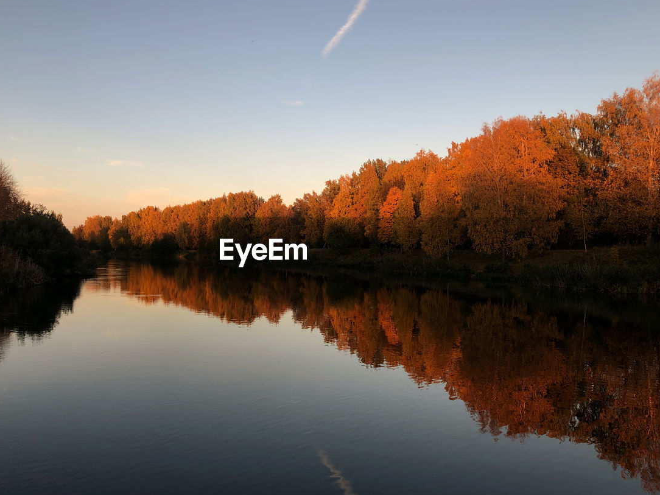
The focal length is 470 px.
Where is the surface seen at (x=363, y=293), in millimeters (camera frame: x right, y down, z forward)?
(2693, 3824, 39090)

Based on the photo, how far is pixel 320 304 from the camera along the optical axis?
32855 mm

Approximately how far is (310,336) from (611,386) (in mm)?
11907

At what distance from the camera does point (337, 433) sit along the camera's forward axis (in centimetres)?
1041

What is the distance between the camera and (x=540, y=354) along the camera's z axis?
17976 millimetres

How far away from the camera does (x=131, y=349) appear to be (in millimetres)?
18512

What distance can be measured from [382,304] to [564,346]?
1425 cm

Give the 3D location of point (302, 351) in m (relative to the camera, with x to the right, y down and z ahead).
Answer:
(-1.10, 4.09, 18.57)

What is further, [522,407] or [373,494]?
[522,407]

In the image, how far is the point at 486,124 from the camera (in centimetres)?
5227

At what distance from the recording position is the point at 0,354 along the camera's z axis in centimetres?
1693

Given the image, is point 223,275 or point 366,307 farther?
point 223,275

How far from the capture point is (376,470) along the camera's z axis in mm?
8687

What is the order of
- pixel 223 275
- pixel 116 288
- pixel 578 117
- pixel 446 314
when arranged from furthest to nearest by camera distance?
pixel 223 275
pixel 578 117
pixel 116 288
pixel 446 314

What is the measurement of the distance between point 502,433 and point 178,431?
7.17m

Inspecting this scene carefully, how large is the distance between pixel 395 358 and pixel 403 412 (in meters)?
5.56

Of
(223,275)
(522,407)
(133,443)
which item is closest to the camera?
(133,443)

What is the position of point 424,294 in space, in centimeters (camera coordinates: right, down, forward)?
(742, 376, 3761)

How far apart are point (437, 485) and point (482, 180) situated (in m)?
45.1

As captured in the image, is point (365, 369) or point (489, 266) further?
point (489, 266)

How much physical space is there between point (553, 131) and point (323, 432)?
166 ft

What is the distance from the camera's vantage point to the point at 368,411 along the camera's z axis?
38.8 ft

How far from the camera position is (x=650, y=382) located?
14.4 metres
